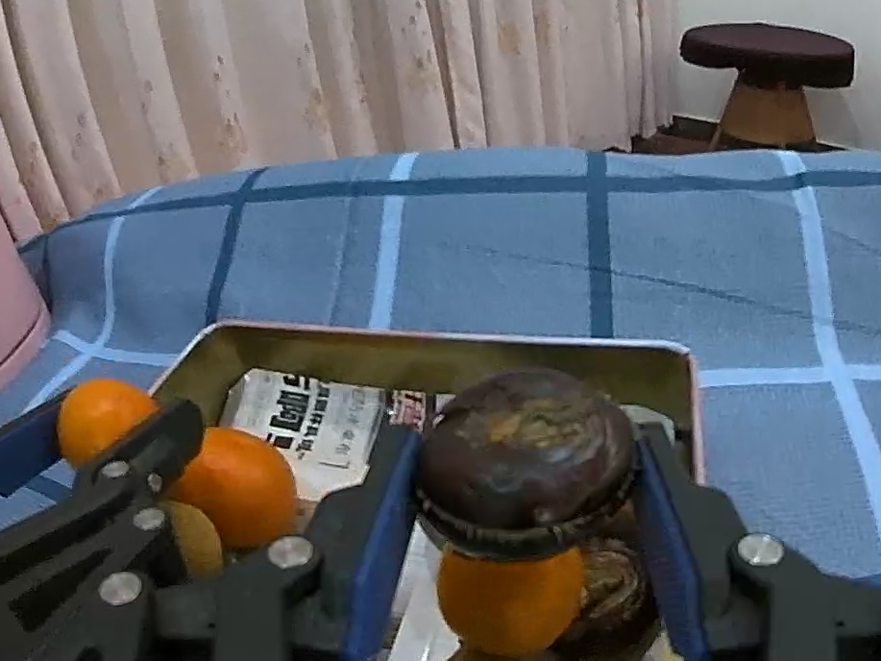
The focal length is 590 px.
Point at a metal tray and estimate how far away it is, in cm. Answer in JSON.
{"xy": [636, 373], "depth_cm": 20.2}
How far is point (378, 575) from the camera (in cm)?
7.7
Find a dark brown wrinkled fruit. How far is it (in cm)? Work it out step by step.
Pixel: (525, 464)
Opposite edges: (417, 464), (633, 464)
Size in the image = 633 − 417 = 216 px
Real size ≈ 3.9 cm
Depth = focal length × real size ÷ size in the image = 590 × 3.9 ÷ 216 = 10.7 cm
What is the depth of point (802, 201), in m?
0.264
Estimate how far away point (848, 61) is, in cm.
157.6
